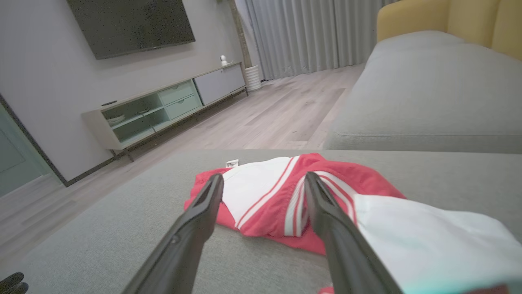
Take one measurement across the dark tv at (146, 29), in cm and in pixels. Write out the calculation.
True span ≈ 117.9 cm
Edge pixels: (80, 29), (191, 29)
Span in the image = 191 - 80 = 111 px
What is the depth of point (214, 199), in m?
0.091
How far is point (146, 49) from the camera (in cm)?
205.9
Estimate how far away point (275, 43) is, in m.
3.534
